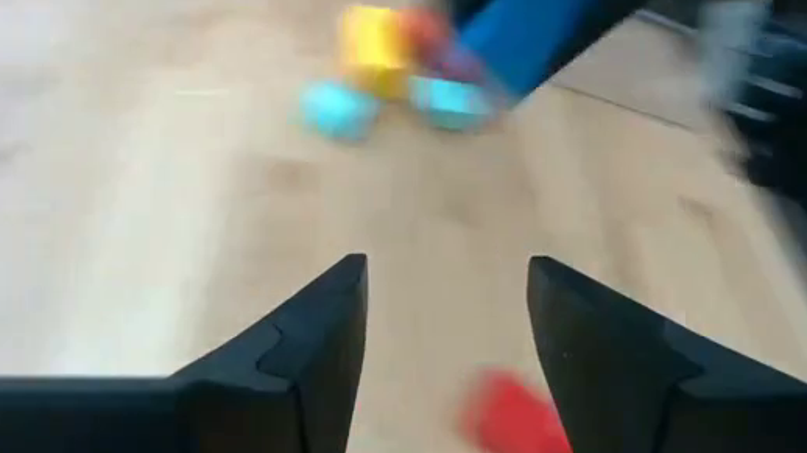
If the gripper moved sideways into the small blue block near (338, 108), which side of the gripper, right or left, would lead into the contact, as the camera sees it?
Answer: left
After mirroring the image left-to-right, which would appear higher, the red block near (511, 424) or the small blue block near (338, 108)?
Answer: the small blue block
